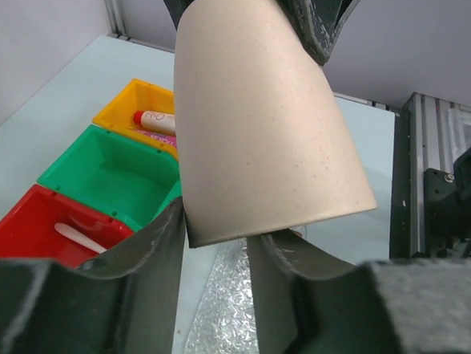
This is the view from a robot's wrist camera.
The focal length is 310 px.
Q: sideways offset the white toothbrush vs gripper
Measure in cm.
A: left by 21.9
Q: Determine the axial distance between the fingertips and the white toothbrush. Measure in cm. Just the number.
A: 13.0
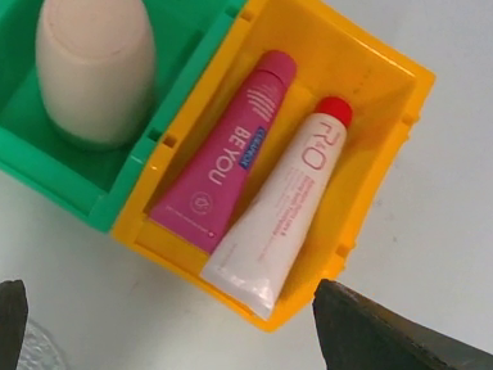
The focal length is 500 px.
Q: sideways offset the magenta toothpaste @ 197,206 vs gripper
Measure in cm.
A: right by 1.6
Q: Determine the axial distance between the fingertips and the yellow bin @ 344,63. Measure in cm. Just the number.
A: 20.2
